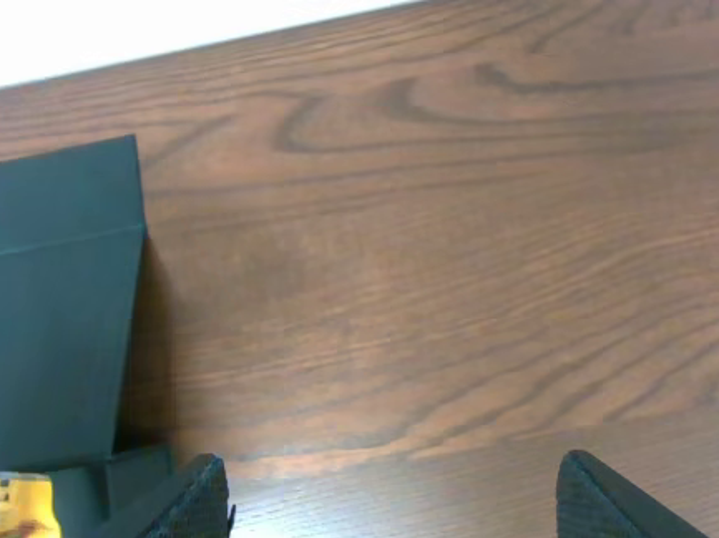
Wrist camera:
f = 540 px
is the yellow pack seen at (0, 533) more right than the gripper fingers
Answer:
No.
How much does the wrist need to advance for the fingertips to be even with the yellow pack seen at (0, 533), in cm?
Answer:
15.3 cm.
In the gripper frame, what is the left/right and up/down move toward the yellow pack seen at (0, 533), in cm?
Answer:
Left by 22.6 cm, down by 18.5 cm.
